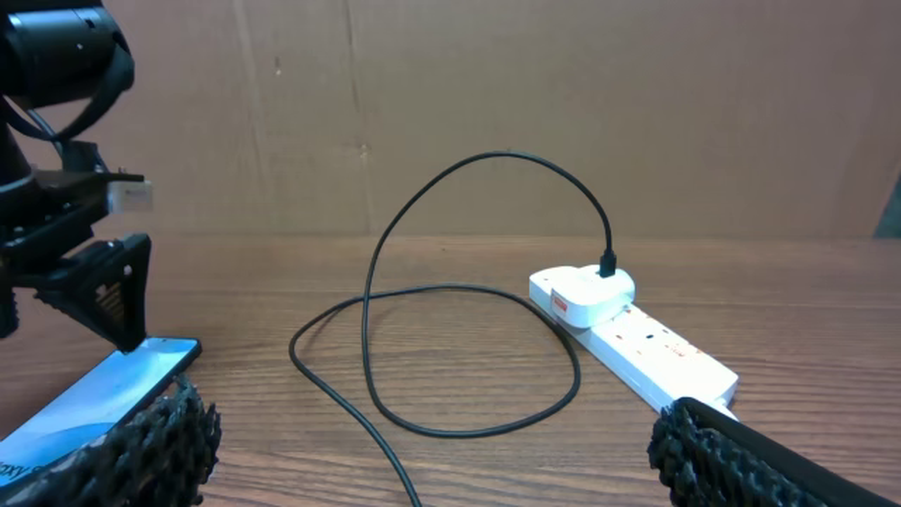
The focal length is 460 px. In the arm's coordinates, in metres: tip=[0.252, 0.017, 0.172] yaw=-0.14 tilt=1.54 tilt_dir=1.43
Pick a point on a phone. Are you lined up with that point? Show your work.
Phone: pixel (130, 379)
Going straight down, the gripper lands: below the picture
Gap right in the picture ≈ -0.269 m
Gap up in the picture ≈ 0.219 m
Picture right, in the arm's axes = (cos(yaw), sin(yaw)) = (cos(-0.14), sin(-0.14)) = (0.990, -0.140)
Picture up, in the arm's axes = (-sin(yaw), cos(yaw)) = (0.140, 0.990)
Move = gap right × picture right + gap up × picture up = -0.269 × (0.990, -0.140) + 0.219 × (0.140, 0.990) = (-0.236, 0.254) m
New position = tip + move = (0.252, 0.017) + (-0.236, 0.254) = (0.016, 0.271) m
Distance to move = √((-0.236)² + 0.254²) = 0.347 m
Lined up (within 0.02 m)? 0.347 ≥ 0.02, so no
